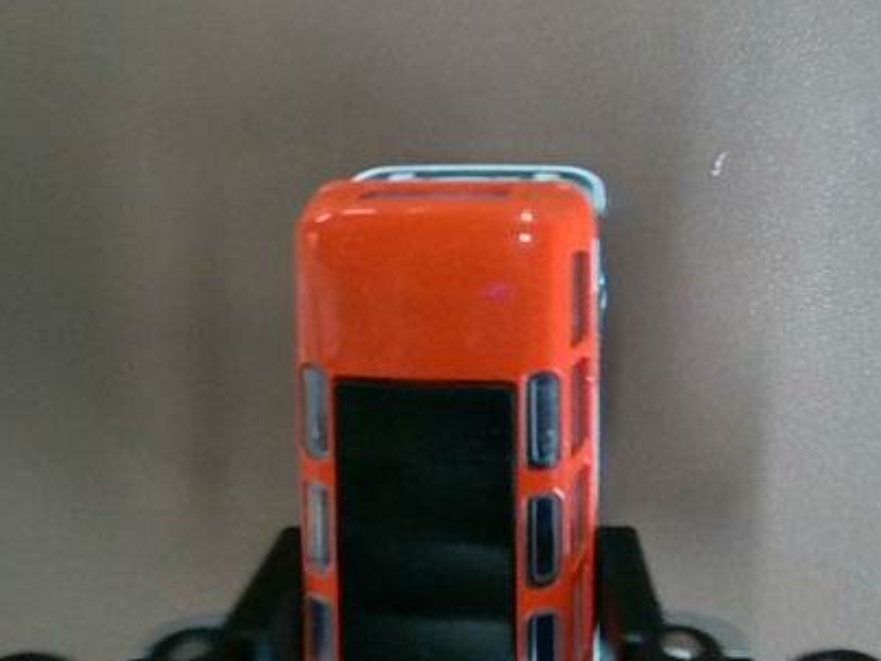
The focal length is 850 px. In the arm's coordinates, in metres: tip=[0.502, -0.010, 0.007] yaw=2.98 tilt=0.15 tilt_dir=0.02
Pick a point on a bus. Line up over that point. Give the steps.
Bus: at (448, 282)
Going straight down, the gripper lands at: (457, 569)
Error right in the image ~ 0.006 m
Error up in the image ~ 0.062 m
Image right, in the arm's axes = (cos(yaw), sin(yaw)) = (cos(2.98), sin(2.98)) = (-0.987, 0.161)
Image up, in the arm's axes = (-sin(yaw), cos(yaw)) = (-0.161, -0.987)
Move = error right * image right + error up * image up = 0.006 * (-0.987, 0.161) + 0.062 * (-0.161, -0.987) = (-0.016, -0.060) m
New position = tip + move = (0.502, -0.010) + (-0.016, -0.060) = (0.486, -0.070) m
Length of the move = sqrt((-0.016)**2 + (-0.060)**2) = 0.062 m
Lined up already (within 0.02 m)? 0.062 >= 0.02, so no
